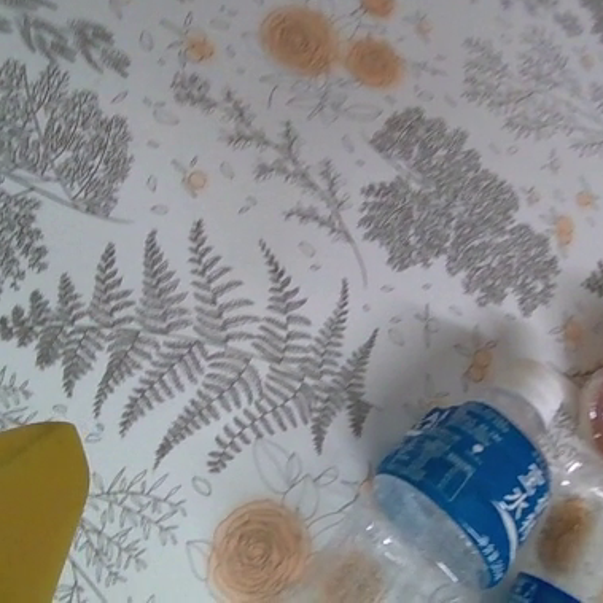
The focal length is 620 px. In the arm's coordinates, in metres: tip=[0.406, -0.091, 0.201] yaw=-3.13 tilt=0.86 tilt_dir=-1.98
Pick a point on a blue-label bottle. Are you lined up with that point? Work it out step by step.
Blue-label bottle: at (479, 476)
Where the gripper would land if it went straight down: (201, 433)
Error right in the picture ≈ 0.093 m
Error up in the picture ≈ -0.016 m
Picture right, in the arm's axes = (cos(yaw), sin(yaw)) = (cos(-3.13), sin(-3.13)) = (-1.000, -0.012)
Picture up, in the arm's axes = (-sin(yaw), cos(yaw)) = (0.012, -1.000)
Move = error right * picture right + error up * picture up = 0.093 * (-1.000, -0.012) + (-0.016) * (0.012, -1.000) = (-0.093, 0.015) m
Goal = tip + move = (0.406, -0.091) + (-0.093, 0.015) = (0.313, -0.076) m
Distance to move = sqrt((-0.093)^2 + 0.015^2) = 0.094 m
Lined up (within 0.02 m)? 0.094 >= 0.02, so no
